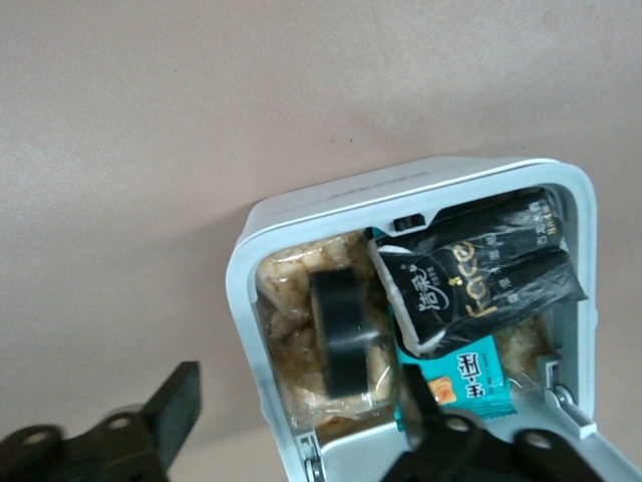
Query: Where is the dark tape roll relative to my fingertips, in my own frame, in centimetres? Just the number. Count left and down and forward as positive.
Result: [-1.9, -2.7, -0.1]
Query: Give the up/down error between the gripper's forward axis and the black printed packet at (464, 278), measured in the wrist camera view. Use centimetres. Just the number. Positive means down.
Result: -5.0
Query: Should the end effector go left or right so it's aligned with the black printed packet at (464, 278)?
Result: right
